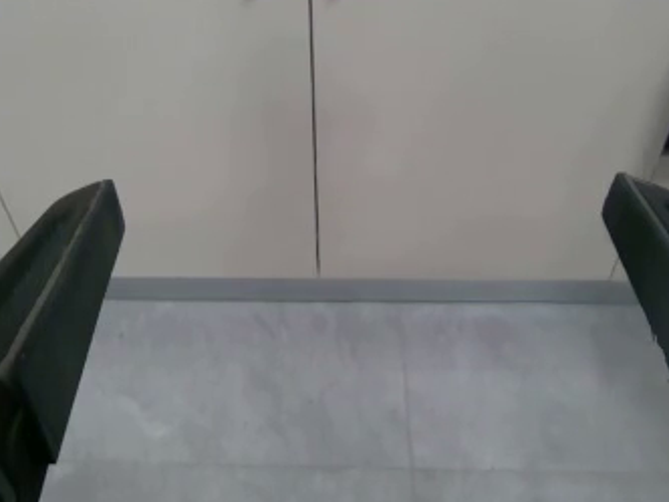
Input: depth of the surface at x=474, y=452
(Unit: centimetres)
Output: I'd estimate 83.1 centimetres.
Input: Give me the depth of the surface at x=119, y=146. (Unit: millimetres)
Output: It's about 725 millimetres away.
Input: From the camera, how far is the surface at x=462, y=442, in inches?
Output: 33.0 inches or so.
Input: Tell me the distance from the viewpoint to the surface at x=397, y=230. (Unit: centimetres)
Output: About 83.2 centimetres from the camera.
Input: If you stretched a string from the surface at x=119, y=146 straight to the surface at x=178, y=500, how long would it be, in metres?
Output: 0.423 metres
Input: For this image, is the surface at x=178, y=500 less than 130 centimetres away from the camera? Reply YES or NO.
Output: YES
